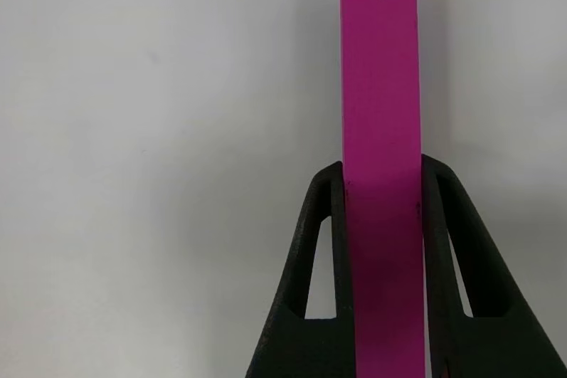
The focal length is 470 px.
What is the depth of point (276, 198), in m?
0.137
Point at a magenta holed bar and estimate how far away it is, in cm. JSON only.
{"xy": [380, 112], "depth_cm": 11.8}
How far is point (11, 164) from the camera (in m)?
0.143
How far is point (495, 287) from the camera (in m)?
0.090
